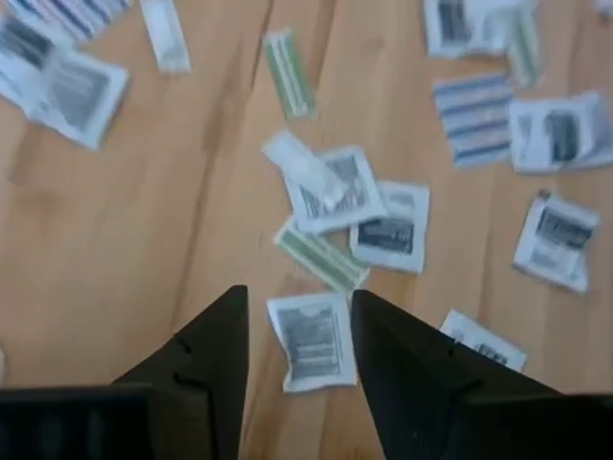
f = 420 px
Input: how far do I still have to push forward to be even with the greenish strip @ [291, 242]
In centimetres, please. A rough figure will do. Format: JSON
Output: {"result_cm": 14}
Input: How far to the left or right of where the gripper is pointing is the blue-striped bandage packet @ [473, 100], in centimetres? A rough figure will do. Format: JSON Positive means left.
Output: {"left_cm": -13}
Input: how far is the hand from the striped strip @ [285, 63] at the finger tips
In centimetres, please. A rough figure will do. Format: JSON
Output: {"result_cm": 22}
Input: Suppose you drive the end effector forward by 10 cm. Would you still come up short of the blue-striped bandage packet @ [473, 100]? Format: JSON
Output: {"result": true}
